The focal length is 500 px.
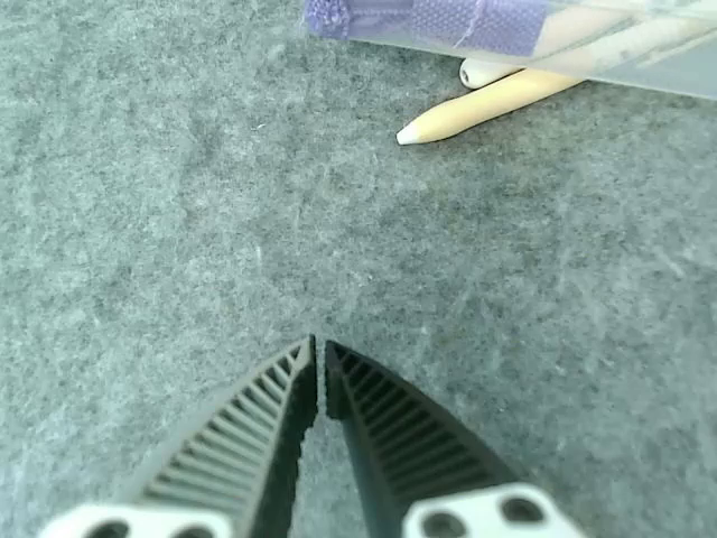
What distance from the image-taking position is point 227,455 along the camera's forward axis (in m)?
0.09

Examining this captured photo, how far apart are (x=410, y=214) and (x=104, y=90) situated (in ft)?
0.39

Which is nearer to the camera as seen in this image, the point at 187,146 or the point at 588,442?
the point at 588,442

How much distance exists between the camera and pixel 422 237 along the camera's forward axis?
16.3 cm

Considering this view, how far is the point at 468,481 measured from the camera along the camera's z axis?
0.08 meters

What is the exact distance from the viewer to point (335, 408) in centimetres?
11.7

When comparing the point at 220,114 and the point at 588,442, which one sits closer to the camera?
the point at 588,442

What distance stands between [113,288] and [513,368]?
12.7cm

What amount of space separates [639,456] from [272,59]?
0.569 feet

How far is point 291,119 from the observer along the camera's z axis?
0.18 metres

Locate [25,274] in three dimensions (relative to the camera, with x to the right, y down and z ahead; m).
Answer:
(-0.107, 0.002, 0.164)

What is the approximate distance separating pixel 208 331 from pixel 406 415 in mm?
80

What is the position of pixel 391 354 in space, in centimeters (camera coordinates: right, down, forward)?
(1.1, 2.6, 15.3)

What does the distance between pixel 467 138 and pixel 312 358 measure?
0.10 metres

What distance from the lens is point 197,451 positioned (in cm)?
9.0

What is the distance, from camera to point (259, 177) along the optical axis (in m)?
0.17

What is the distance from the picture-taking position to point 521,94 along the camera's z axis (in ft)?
0.55

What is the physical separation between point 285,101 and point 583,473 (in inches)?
5.92

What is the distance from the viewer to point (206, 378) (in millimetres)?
153

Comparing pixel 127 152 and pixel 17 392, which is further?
pixel 127 152

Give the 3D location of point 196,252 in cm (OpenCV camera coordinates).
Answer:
(-5.2, -0.5, 16.4)
